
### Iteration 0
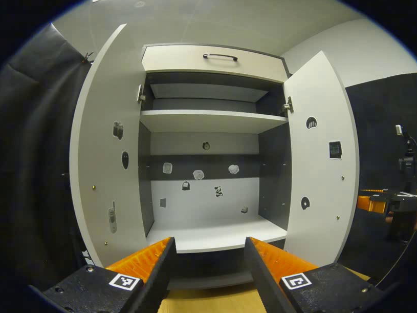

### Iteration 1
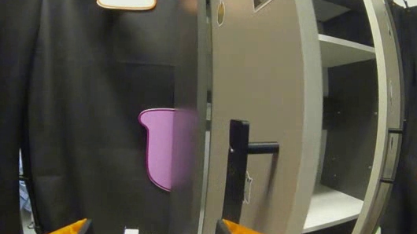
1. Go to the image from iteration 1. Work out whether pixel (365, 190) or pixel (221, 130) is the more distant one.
pixel (365, 190)
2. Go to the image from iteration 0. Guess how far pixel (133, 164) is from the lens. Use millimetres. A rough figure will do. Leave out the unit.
376
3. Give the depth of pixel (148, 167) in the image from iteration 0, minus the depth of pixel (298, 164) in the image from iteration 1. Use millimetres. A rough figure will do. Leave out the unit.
459
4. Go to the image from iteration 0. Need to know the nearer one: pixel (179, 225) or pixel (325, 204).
pixel (325, 204)
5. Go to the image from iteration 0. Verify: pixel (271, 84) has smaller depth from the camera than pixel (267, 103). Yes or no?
yes
